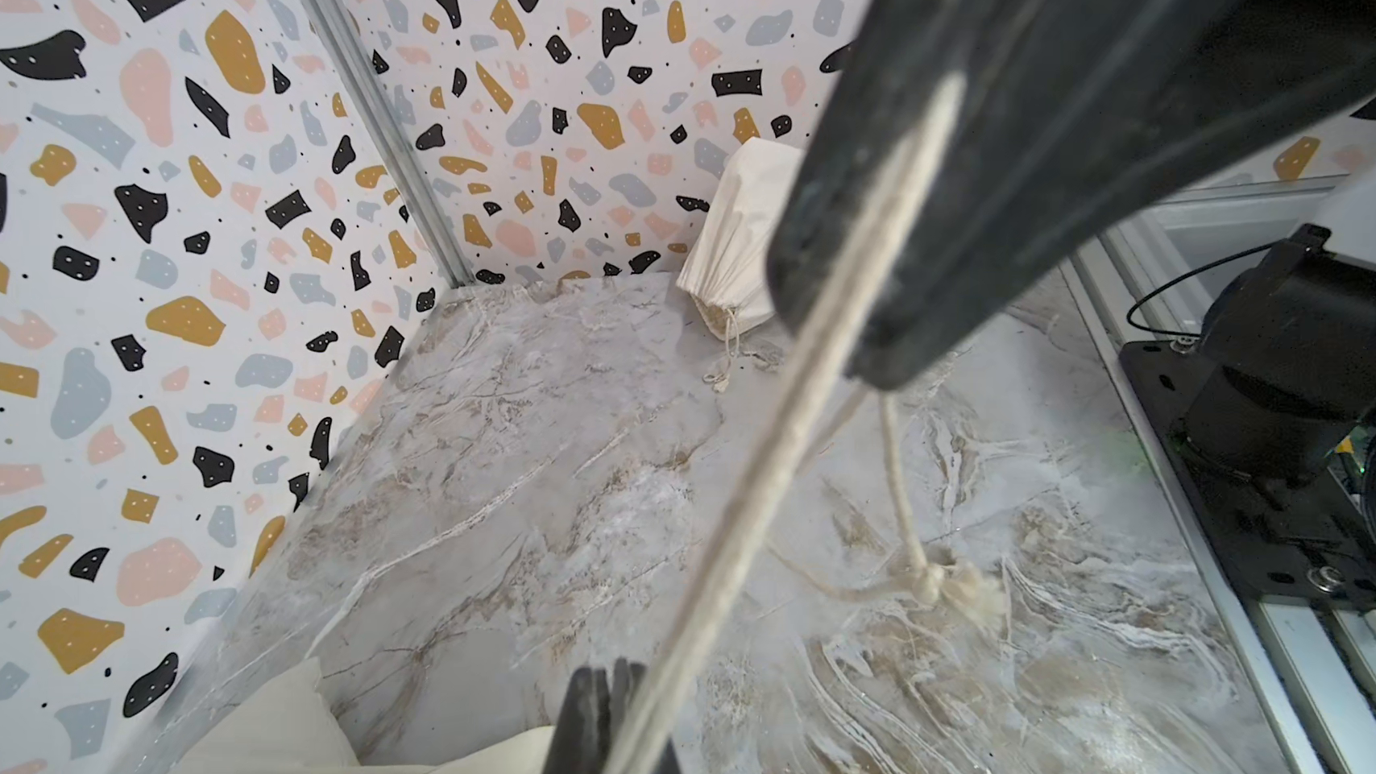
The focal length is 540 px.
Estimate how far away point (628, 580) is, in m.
0.411
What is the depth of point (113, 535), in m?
0.429
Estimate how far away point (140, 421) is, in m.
0.447
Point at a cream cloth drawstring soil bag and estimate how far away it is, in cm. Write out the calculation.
Position in the image: (721, 279)
Opposite edges: (718, 337), (754, 138)
Apparent size = sqrt((754 - 718)^2 + (337 - 138)^2) = 202 px
Real size ≈ 19.6 cm
Depth = focal length * real size / apparent size = 540 * 19.6 / 202 = 52.4 cm
